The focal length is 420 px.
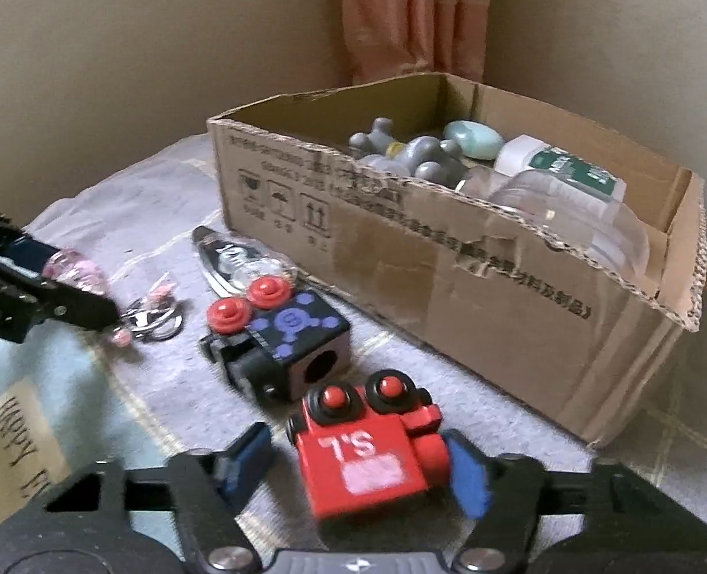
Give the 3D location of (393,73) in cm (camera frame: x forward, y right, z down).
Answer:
(66.3, 6.6, -36.6)

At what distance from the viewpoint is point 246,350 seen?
0.17 metres

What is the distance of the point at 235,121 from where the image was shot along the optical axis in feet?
0.70

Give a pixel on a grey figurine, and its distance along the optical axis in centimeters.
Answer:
(418, 158), 23.7 centimeters

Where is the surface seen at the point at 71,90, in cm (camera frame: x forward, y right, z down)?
(43.7, -37.4, -27.7)

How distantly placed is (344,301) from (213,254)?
0.08 m

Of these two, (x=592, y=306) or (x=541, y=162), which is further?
(x=541, y=162)

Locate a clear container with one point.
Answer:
(596, 224)

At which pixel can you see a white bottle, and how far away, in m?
(562, 169), 0.236 m

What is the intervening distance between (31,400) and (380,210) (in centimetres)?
19.2

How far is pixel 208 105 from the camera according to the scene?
0.61 m

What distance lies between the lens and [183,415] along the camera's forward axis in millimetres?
166

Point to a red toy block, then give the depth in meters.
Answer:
(367, 453), 0.114 meters

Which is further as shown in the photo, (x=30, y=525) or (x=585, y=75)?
(x=585, y=75)

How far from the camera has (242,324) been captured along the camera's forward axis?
172 mm

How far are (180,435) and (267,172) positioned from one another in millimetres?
132

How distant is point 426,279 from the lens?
174 millimetres

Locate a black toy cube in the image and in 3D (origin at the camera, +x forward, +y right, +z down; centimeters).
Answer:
(281, 338), at (16.5, -2.8, 2.0)

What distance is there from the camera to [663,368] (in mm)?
115

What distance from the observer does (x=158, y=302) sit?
21.9cm

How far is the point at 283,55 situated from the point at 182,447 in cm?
67.7

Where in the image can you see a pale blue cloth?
(17,430)

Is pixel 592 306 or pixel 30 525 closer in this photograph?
pixel 30 525
